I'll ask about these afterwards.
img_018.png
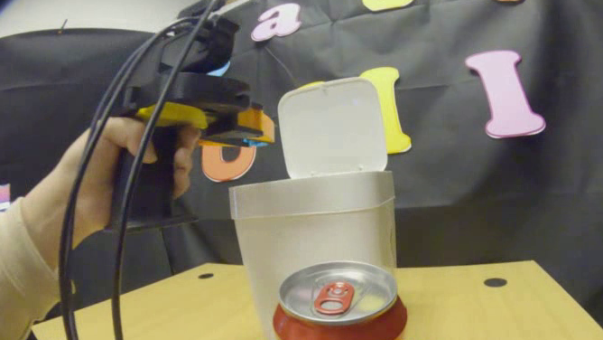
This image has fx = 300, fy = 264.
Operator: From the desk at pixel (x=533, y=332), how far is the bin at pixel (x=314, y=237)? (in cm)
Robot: 36.6
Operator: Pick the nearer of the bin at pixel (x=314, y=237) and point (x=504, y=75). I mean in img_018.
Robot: bin at pixel (x=314, y=237)
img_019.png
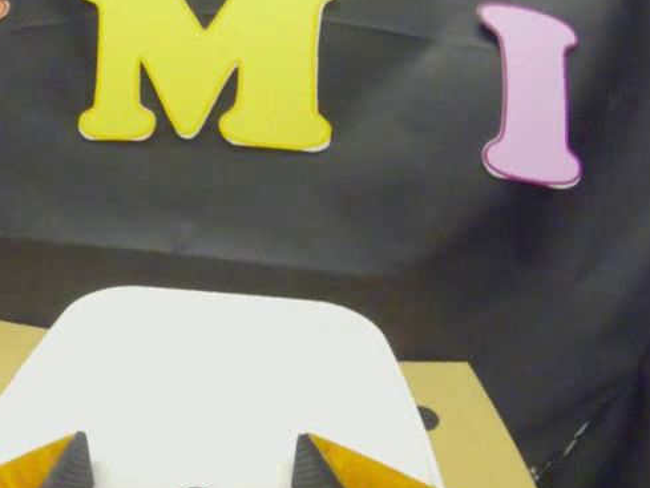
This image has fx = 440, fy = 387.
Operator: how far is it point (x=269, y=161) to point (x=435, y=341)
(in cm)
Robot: 40.9
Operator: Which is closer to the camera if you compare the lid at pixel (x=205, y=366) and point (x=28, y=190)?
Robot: lid at pixel (x=205, y=366)
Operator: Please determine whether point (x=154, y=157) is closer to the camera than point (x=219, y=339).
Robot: no
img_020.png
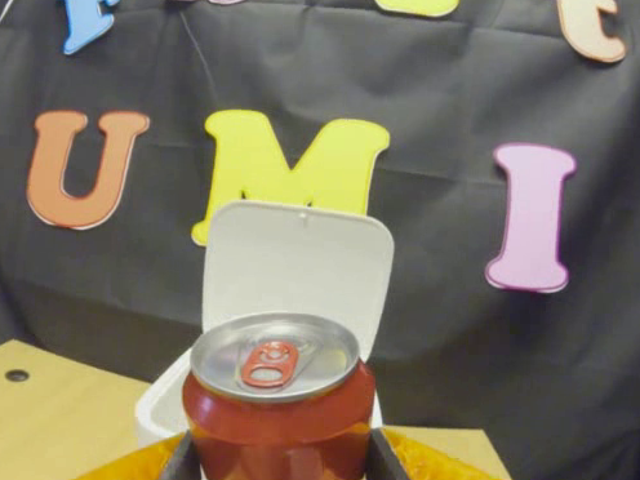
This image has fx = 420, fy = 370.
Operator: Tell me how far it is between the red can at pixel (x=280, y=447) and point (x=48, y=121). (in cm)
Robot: 99.2
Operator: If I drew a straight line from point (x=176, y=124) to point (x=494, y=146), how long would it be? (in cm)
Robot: 61.3
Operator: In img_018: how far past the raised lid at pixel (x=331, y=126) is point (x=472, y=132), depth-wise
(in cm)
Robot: 14.1
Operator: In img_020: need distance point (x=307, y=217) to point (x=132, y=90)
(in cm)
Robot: 63.4
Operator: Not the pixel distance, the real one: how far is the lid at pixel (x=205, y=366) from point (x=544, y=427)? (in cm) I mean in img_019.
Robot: 86.2
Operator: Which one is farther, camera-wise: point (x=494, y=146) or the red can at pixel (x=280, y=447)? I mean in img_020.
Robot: point (x=494, y=146)
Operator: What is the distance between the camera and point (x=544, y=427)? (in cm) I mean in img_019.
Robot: 75.4
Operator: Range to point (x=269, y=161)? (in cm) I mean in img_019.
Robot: 54.7
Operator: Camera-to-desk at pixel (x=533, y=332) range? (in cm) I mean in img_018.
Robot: 25.3
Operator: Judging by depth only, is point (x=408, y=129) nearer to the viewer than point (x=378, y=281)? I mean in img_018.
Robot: no
